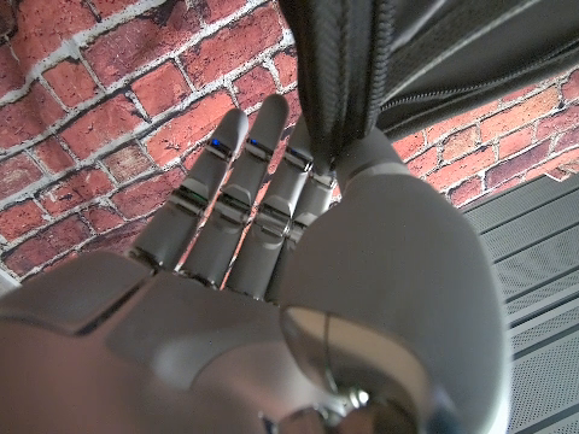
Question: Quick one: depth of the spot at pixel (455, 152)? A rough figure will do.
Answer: Approx. 717 mm

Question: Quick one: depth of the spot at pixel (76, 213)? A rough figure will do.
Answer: Approx. 564 mm

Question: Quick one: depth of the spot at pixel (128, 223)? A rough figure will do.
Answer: Approx. 575 mm

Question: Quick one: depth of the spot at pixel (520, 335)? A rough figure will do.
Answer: Approx. 1189 mm

